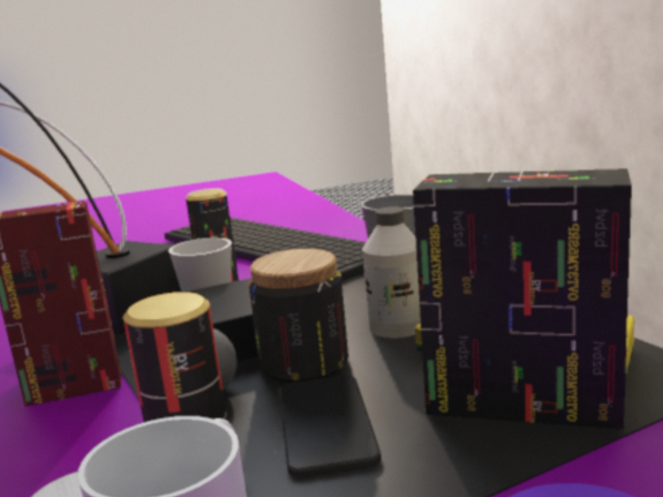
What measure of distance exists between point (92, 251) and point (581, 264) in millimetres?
433

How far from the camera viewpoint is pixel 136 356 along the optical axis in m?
0.560

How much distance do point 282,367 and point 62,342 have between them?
0.211m

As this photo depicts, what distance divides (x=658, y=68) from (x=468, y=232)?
0.613 m

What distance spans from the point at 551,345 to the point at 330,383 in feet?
0.684

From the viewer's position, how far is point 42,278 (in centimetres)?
68.3

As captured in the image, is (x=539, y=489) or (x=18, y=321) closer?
(x=539, y=489)

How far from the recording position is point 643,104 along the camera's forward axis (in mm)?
1046

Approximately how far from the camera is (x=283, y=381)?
2.304 ft

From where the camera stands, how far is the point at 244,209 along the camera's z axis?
4.835ft

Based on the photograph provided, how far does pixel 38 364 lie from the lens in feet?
2.302

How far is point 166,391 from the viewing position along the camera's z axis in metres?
0.559

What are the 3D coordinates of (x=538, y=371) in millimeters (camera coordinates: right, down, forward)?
(162, 96, 572)

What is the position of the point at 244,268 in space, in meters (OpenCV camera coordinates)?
(-0.127, 0.030, 1.082)

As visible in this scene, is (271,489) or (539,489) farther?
(271,489)

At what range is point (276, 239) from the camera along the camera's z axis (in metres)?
1.157

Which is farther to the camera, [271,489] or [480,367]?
[480,367]
